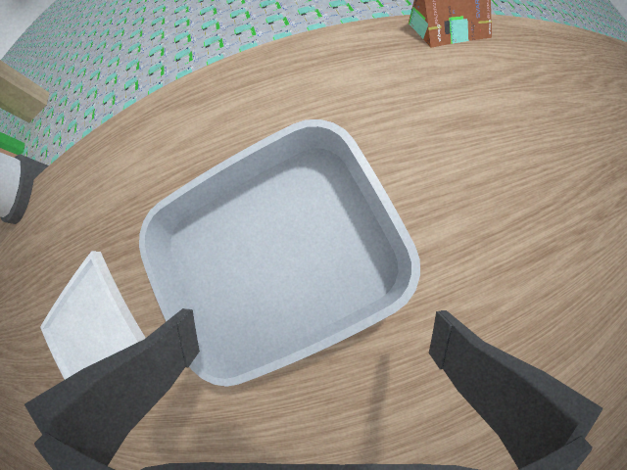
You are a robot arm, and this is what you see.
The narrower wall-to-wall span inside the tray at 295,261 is 10.6 cm.
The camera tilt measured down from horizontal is 82°.
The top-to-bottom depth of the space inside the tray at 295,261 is 3.0 cm.
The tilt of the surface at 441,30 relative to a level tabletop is 58°.
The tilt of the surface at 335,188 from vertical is 90°.
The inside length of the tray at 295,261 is 13.3 cm.
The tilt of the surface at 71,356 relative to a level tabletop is 0°.
